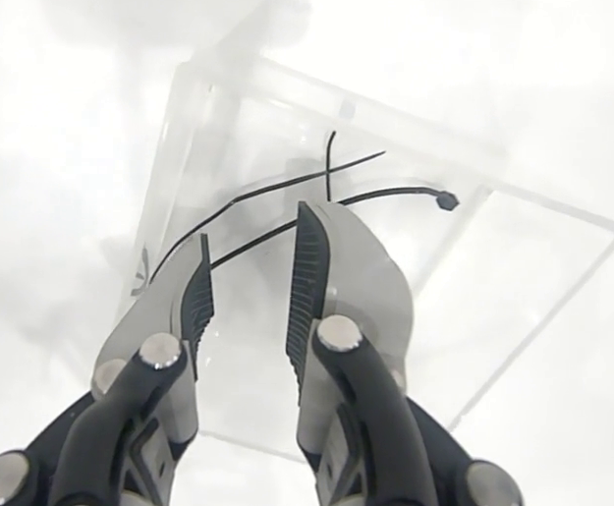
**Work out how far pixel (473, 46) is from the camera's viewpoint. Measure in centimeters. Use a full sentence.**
The range from the camera to pixel (473, 46) is 11.8 cm.

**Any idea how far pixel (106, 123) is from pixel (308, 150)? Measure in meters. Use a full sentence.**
Taking depth into account, pixel (106, 123) and pixel (308, 150) are 0.059 m apart.

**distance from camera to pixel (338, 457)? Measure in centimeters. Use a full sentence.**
Pixel (338, 457) has a depth from the camera of 8.1 cm.

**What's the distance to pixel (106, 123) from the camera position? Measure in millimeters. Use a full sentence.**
The estimated depth of pixel (106, 123) from the camera is 118 mm.

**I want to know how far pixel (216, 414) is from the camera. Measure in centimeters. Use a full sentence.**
The camera sees pixel (216, 414) at a depth of 17.9 cm.

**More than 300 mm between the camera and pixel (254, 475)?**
Nope.

